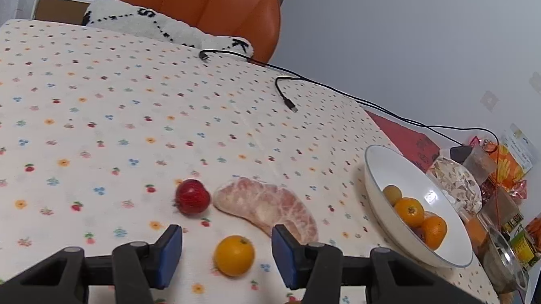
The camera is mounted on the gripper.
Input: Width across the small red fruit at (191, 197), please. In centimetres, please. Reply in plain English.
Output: The real width of the small red fruit at (191, 197) is roughly 2.3 cm.
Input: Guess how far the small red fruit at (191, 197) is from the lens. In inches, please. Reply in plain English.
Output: The camera sees the small red fruit at (191, 197) at a depth of 7.7 in.
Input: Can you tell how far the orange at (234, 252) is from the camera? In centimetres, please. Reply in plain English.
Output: From the viewpoint of this photo, the orange at (234, 252) is 17.3 cm away.
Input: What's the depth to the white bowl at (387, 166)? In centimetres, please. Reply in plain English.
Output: In this image, the depth of the white bowl at (387, 166) is roughly 37.8 cm.
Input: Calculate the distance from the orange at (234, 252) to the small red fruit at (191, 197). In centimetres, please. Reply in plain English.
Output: The direct distance between the orange at (234, 252) and the small red fruit at (191, 197) works out to 4.7 cm.
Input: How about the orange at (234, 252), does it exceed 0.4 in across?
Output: yep
